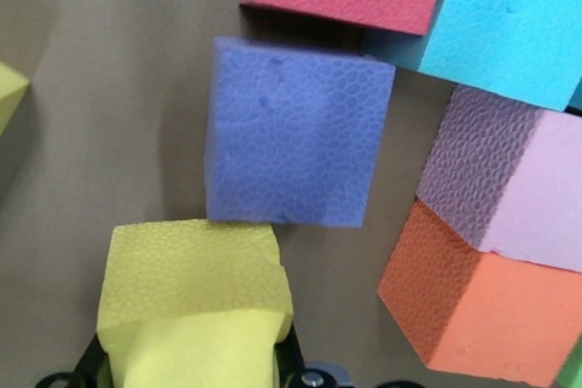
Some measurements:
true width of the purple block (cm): 6.0
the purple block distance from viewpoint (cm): 15.9
